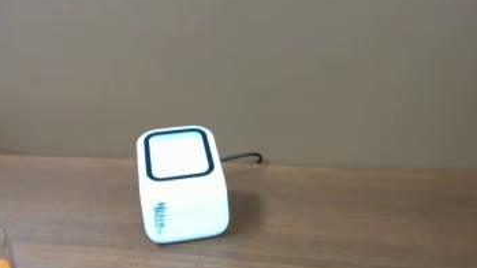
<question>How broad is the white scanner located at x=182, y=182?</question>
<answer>87 millimeters.</answer>
